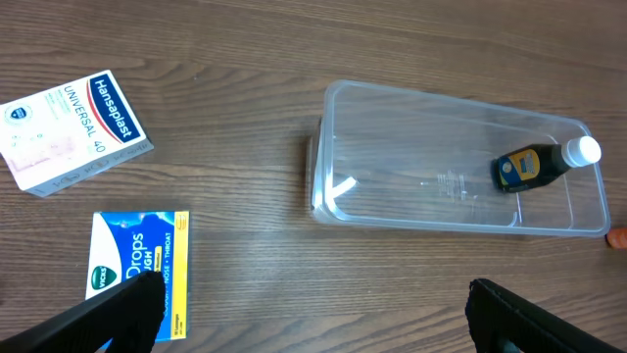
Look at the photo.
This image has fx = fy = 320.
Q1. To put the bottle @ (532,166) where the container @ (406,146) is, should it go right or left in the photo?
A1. left

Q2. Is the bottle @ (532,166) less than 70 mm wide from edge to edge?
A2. yes

